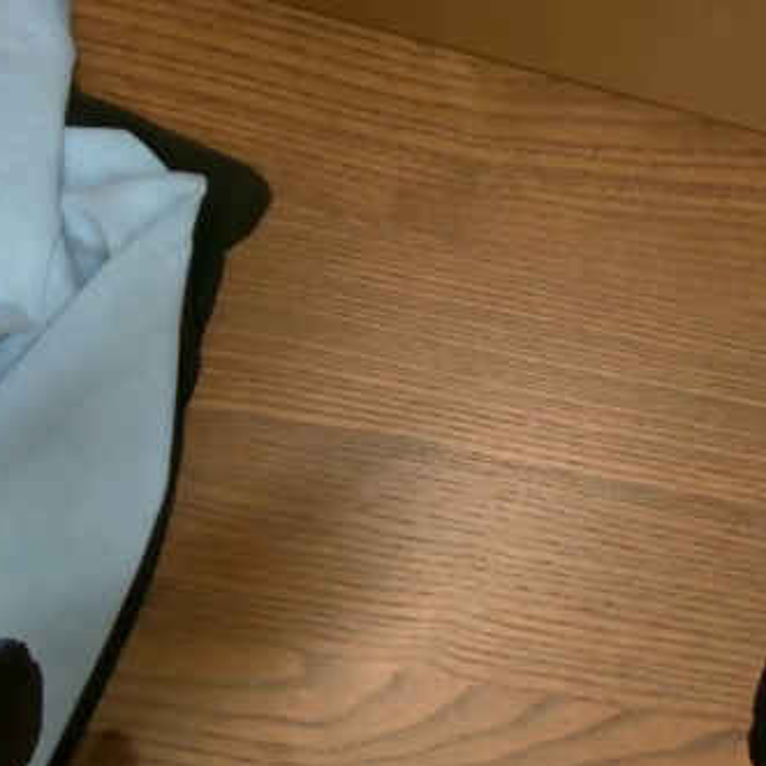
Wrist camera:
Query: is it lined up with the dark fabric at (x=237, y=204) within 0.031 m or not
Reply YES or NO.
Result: NO
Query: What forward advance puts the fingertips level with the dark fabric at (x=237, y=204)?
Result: 22.6 cm
